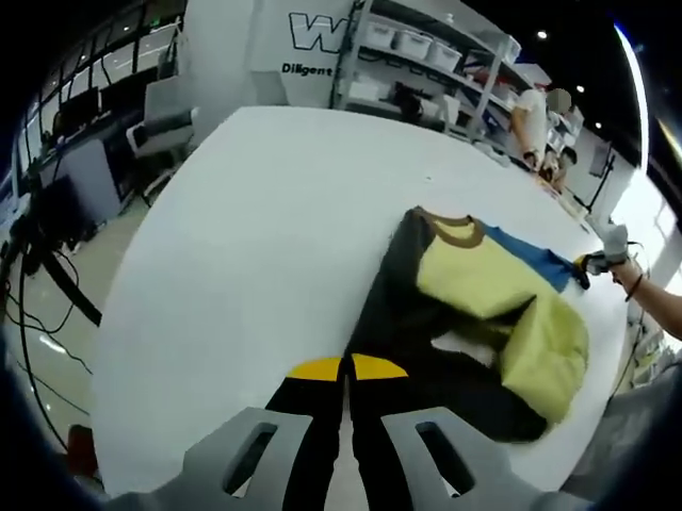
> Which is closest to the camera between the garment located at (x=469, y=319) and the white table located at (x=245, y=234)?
the garment
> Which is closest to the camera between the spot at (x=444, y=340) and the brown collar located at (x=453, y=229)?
the spot at (x=444, y=340)
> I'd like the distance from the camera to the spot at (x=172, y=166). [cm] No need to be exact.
approximately 143 cm
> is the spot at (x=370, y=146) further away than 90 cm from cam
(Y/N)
N
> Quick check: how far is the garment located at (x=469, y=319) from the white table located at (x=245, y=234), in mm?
approximately 249 mm
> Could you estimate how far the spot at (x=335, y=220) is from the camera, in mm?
approximately 272 mm
